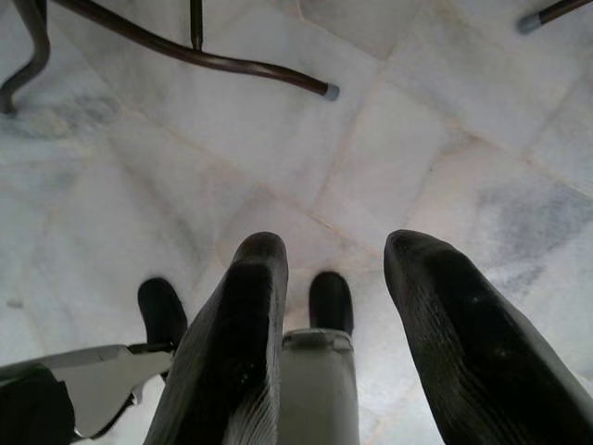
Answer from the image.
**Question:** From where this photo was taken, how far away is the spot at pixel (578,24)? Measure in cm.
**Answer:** 61.8

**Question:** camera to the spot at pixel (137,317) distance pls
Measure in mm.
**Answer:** 681

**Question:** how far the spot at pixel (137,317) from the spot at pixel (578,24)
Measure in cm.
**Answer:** 91.3

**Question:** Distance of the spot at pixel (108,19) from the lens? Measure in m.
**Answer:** 0.454

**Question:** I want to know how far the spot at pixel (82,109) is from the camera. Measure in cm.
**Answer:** 71.8

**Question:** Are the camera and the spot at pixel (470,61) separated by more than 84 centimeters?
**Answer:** no

